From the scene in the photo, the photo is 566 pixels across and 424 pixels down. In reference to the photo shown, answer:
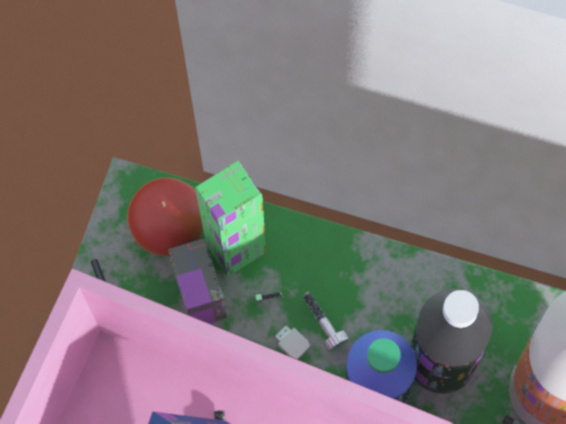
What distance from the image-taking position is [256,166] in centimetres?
233.0

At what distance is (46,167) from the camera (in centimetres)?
242.8

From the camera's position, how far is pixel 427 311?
152.0 cm

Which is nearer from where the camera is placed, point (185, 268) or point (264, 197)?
point (185, 268)

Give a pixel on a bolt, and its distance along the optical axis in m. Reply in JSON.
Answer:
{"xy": [325, 325], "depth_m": 1.665}

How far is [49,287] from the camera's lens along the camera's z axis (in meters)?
2.373

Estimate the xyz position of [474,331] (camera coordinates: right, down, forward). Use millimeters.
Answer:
(171, 107, 1498)

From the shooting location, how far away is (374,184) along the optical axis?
224.6cm

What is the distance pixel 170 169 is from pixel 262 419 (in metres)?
0.831

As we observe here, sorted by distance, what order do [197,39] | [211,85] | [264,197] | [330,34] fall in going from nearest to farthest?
[330,34] < [197,39] < [211,85] < [264,197]

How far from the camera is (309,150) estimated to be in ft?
7.217

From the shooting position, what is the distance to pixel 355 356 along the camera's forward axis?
1.569 meters

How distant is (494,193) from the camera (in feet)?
7.001

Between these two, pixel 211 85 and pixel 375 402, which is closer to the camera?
pixel 375 402

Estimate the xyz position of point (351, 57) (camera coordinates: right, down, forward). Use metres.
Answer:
(0.076, -0.172, 1.869)

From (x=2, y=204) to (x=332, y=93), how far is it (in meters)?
0.640

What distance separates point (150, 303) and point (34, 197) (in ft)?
3.071

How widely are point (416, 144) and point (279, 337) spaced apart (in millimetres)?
471
